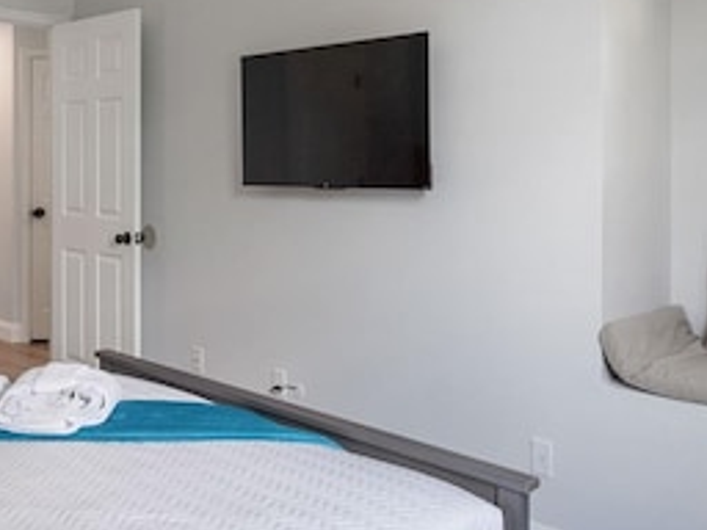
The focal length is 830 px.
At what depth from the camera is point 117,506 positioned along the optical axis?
5.34 feet

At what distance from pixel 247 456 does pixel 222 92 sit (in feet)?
7.60

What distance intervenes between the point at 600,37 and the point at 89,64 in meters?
2.63

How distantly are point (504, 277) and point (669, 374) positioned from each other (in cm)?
59

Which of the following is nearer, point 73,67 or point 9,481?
point 9,481

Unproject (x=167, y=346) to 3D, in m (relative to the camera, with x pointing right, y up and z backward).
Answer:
(-0.96, -0.40, -4.25)

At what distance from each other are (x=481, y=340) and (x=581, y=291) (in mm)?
426

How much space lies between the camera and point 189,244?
4.07 m

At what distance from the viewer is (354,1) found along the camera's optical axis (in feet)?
10.7

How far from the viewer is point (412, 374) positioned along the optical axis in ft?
10.7

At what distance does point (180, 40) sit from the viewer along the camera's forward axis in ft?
13.0

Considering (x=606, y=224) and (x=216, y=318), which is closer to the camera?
(x=606, y=224)

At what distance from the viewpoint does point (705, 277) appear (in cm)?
314

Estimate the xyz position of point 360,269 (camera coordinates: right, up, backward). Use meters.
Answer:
(0.02, 0.00, -3.40)

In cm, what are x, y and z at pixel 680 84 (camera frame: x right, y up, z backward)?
(118, 67, -309)

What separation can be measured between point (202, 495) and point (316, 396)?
1939mm

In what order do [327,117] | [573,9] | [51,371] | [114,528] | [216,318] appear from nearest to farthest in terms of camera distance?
[114,528] → [51,371] → [573,9] → [327,117] → [216,318]

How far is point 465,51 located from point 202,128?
59.1 inches

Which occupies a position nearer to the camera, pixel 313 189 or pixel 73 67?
pixel 313 189

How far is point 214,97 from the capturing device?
3.86 meters

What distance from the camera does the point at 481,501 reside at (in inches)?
71.8

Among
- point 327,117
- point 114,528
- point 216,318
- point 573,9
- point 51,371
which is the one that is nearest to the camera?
point 114,528

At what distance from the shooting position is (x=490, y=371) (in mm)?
3051
